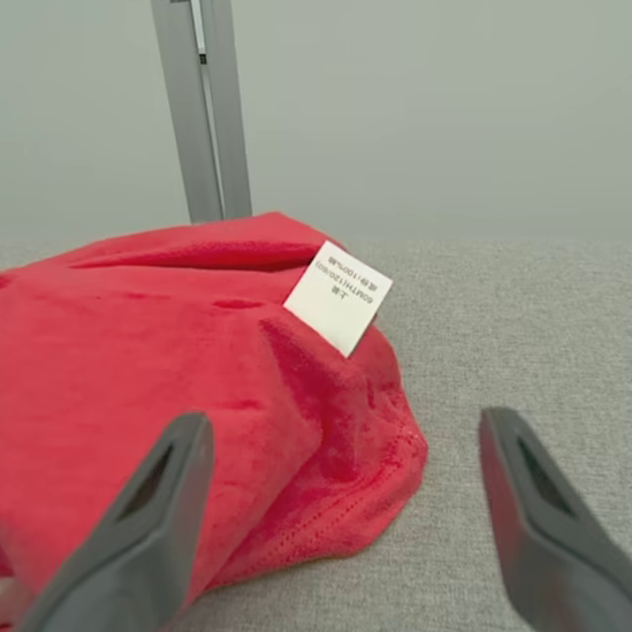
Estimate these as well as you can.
The real width of the small white printed care label near (335,301) is roughly 2.6 centimeters.
The camera sees the small white printed care label near (335,301) at a depth of 20.9 centimeters.
